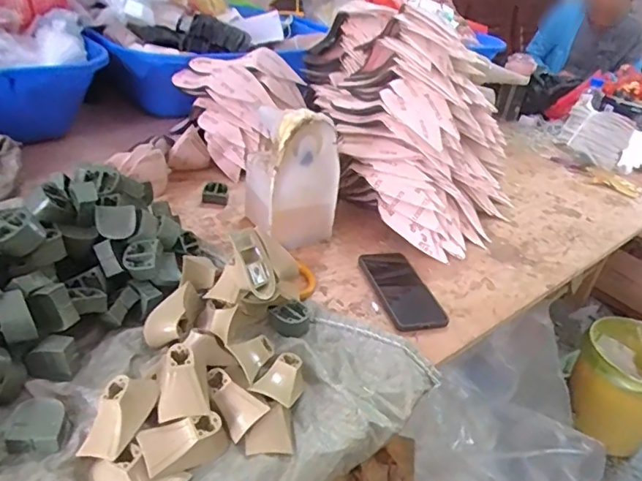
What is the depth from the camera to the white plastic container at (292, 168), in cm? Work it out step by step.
Edges: (292, 109), (292, 248)
True size parallel to the image plane ≈ 21.8 cm
Size in pixels = 248 - 109 = 139 px
Focal length ≈ 520 px
Distance = focal length * true size / size in pixels = 520 * 21.8 / 139 = 81.6 cm
